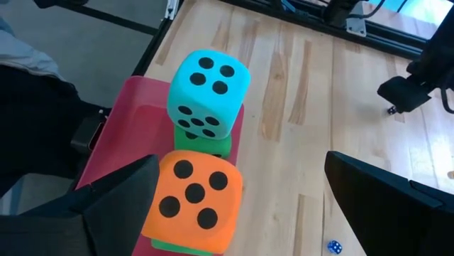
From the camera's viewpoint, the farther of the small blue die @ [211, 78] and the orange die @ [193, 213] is the small blue die.
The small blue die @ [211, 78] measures 77 mm across.
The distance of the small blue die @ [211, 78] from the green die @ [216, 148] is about 99 mm.
